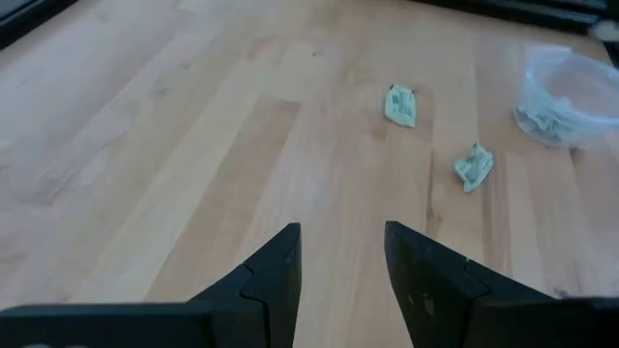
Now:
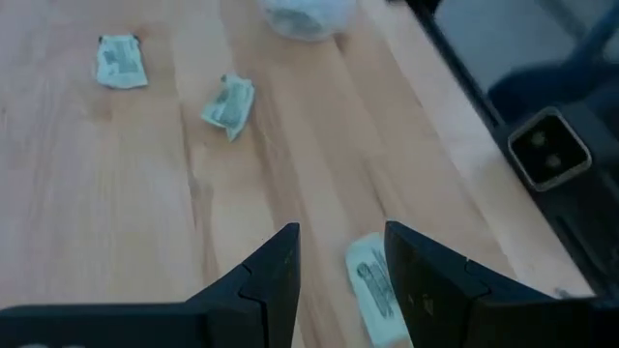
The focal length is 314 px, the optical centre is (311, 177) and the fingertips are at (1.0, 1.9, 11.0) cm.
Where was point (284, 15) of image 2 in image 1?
[530, 118]
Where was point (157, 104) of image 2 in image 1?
[416, 143]
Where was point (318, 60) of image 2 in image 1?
[551, 161]
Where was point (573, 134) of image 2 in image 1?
out of view
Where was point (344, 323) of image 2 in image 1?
out of view
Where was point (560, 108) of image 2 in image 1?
out of view
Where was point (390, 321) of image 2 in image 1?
out of view
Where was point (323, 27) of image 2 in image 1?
[561, 138]
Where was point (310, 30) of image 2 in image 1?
[549, 137]
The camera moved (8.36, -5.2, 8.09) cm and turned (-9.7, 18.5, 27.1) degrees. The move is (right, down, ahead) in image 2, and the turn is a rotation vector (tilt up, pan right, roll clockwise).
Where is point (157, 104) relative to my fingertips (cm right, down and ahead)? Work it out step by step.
In image 1: (416, 143)
Lens distortion: small
With the camera's turn undone = (416, 143) rotated by (9.7, -18.5, -27.1) degrees = (277, 71)
Parallax in x = 277 − 157 = 120 px
Pixels from centre = 277 − 311 = -34 px
Depth = (focal length × move right − pixels from centre × move ahead) / parallax = (314 × 8.36 − (-34) × 8.09) / 120 = (2625.04 − (-275.06)) / 120 = 2900.1 / 120 = 24.2 cm
Right of the camera = (x − centre x) × depth / focal length = (157 − 311) × 24.2 / 314 = -11.9 cm
Down from the camera = (y − centre y) × depth / focal length = (104 − 177) × 24.2 / 314 = -5.6 cm
From the fingertips = (right, down, depth) − fingertips = (-11.9, -5.6, 24.2) − (1.0, 1.9, 11.0) = (-12.9, -7.5, 13.2) cm
Is that point where the fingertips would close? no
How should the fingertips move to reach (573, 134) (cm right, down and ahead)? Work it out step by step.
In image 1: out of view, so can't triangulate
Estimated depth ≈ 18.9 cm
Right of the camera = (x − centre x) × depth / focal length = (573 − 311) × 18.9 / 314 = 15.8 cm
Down from the camera = (y − centre y) × depth / focal length = (134 − 177) × 18.9 / 314 = -2.6 cm
From the fingertips = (right, down, depth) − fingertips = (15.8, -2.6, 18.9) − (1.0, 1.9, 11.0) = (14.8, -4.5, 7.9) cm
Is that point where the fingertips would close? no
